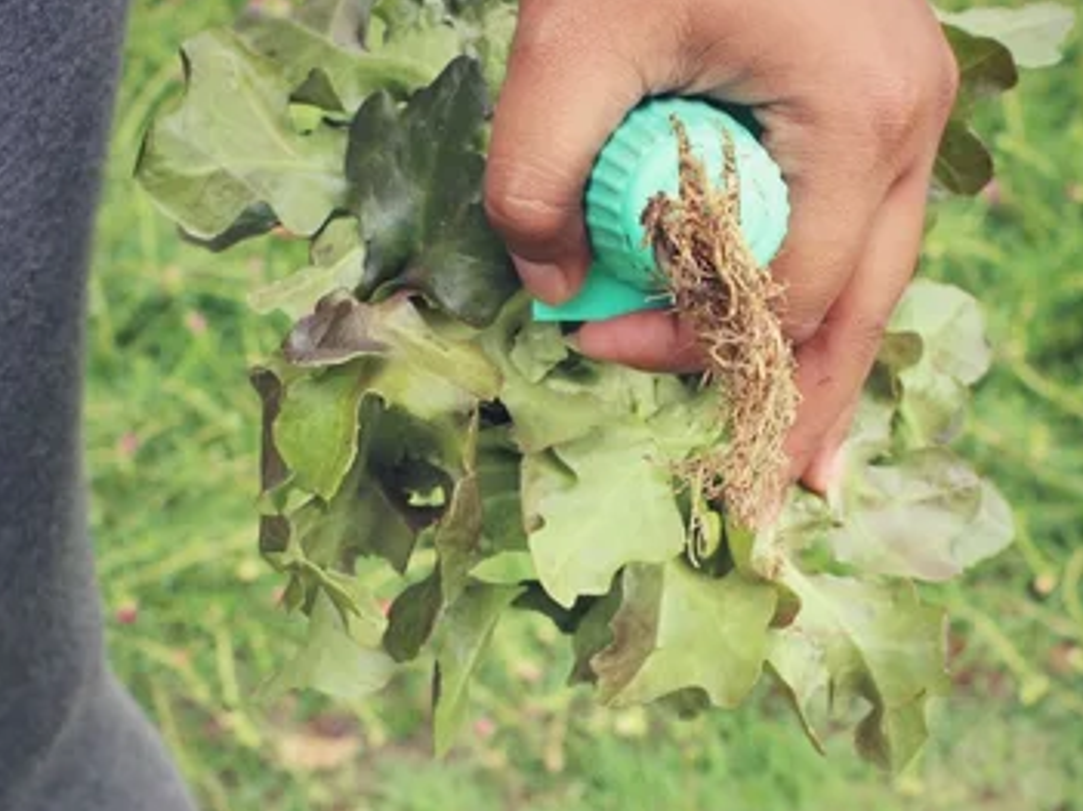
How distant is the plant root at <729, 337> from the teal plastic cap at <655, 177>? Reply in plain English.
Between the teal plastic cap at <655, 177> and the plant root at <729, 337>, the distance is 3.2 centimetres.
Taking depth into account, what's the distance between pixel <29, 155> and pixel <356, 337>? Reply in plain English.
The actual distance between pixel <29, 155> and pixel <356, 337> is close to 7.0 centimetres.
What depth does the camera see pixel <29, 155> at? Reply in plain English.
The z-distance from the camera to pixel <29, 155> is 54.7 centimetres.
